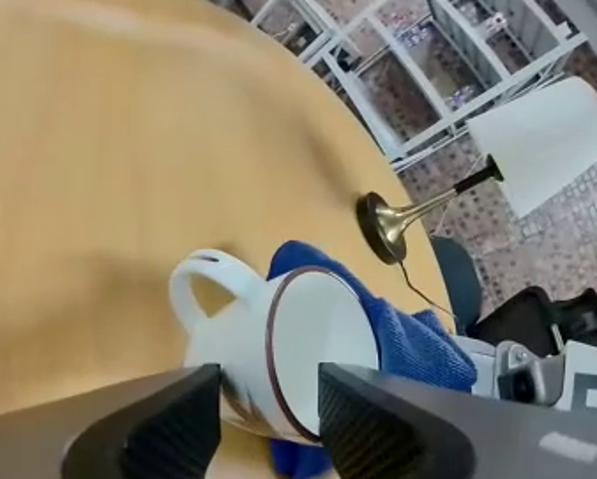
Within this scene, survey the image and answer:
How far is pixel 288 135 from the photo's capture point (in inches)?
14.88

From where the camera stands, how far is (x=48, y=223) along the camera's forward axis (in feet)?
0.374

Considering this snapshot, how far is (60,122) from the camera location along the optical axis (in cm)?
13.8

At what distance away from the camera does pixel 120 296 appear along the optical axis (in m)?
0.132

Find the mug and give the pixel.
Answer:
[281, 345]

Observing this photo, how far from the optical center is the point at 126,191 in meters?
0.161

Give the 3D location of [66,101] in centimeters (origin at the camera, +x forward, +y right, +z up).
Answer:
(14.5, -17.4, 10.8)

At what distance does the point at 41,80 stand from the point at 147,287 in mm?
187

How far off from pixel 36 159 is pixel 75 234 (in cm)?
5.9

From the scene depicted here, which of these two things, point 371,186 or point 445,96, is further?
point 445,96

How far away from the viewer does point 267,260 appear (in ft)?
0.781

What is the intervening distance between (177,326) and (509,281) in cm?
246.8

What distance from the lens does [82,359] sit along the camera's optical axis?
0.103m

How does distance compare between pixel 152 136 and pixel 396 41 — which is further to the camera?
pixel 396 41

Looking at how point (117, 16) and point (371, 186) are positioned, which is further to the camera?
point (371, 186)

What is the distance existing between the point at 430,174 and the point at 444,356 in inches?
90.28

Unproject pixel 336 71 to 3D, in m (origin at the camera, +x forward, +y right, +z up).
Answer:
(1.722, 0.292, 1.188)

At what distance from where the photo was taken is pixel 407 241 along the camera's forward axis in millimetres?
581
